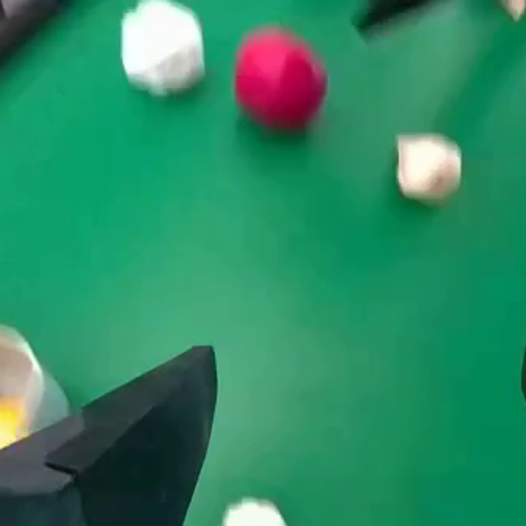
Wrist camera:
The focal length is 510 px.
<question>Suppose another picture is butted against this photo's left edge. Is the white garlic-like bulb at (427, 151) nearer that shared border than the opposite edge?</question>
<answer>no</answer>
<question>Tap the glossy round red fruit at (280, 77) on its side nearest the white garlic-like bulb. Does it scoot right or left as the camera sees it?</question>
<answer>left</answer>
